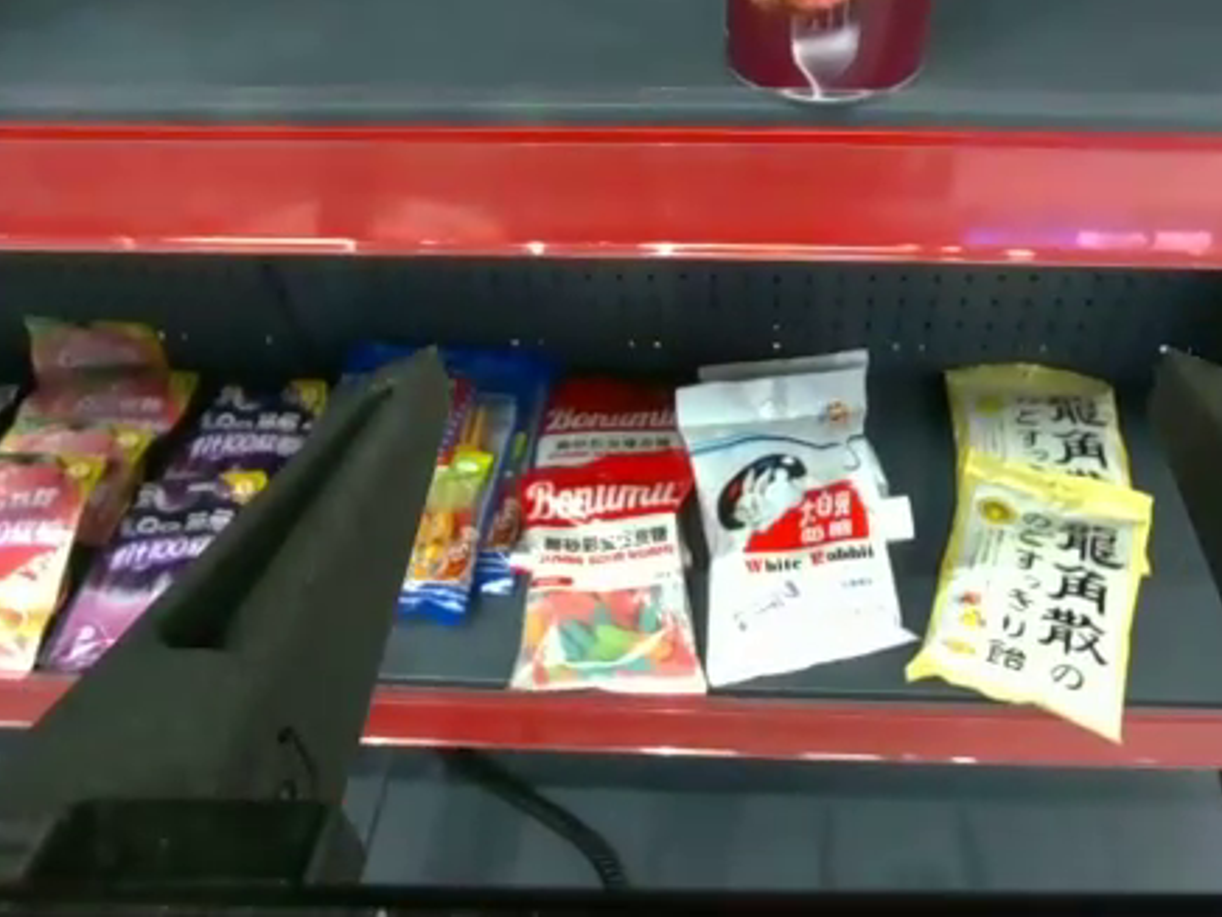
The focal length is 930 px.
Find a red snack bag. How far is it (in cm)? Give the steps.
Location: (606, 609)
Edges: (608, 458), (608, 688)
Apparent size = 688 - 458 = 230 px
Real size ≈ 16.2 cm
Depth = focal length · real size / apparent size = 930 · 16.2 / 230 = 65.5 cm
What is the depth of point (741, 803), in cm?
93.2
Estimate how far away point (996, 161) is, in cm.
28.3
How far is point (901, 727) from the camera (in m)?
0.593
